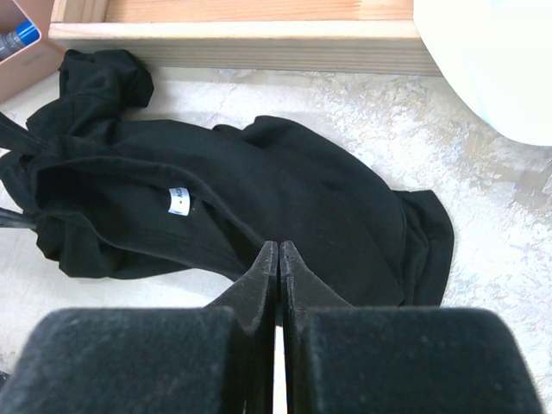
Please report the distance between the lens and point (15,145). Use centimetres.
Point (15,145) sits about 24.7 cm away.

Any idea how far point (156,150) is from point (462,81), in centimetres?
roughly 21.8 cm

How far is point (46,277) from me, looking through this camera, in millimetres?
Roughly 373 mm.

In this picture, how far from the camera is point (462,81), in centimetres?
Roughly 21.8 cm from the viewpoint.

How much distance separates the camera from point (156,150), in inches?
10.0 in, roughly.

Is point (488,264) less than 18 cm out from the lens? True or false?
false

